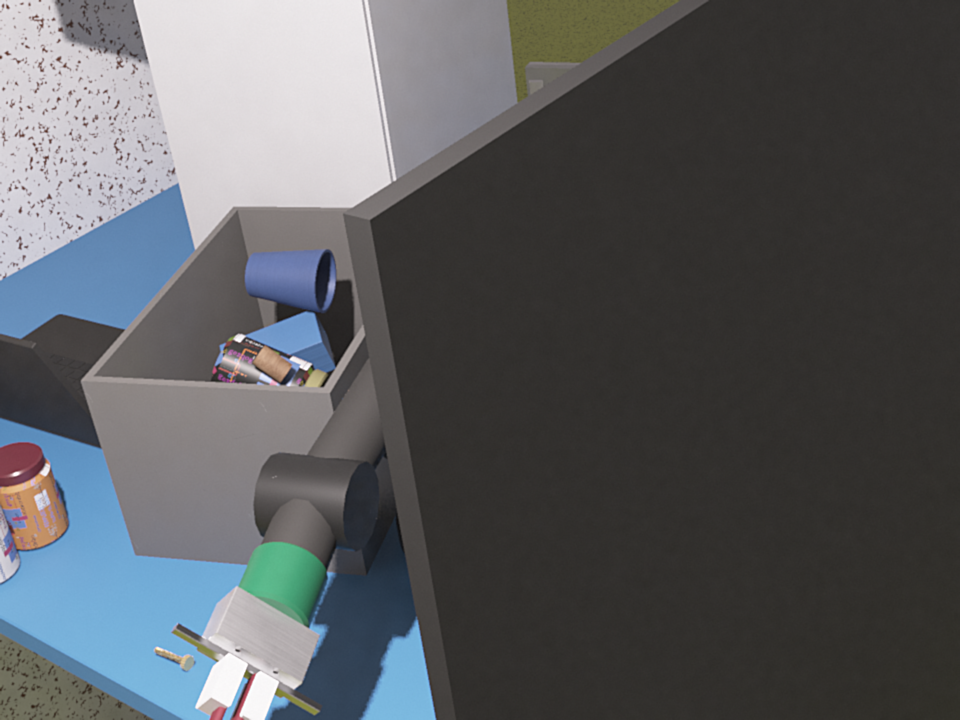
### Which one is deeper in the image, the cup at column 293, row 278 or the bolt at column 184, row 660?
cup

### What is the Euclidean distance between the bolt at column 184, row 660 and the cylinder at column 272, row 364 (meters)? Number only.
0.31

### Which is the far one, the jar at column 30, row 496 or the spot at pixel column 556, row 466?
jar at column 30, row 496

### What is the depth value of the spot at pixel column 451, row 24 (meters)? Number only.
1.76

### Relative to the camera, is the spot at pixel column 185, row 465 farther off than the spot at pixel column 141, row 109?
Nope.

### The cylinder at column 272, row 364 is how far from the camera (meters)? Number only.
1.46

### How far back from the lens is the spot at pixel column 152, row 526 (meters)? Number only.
1.48

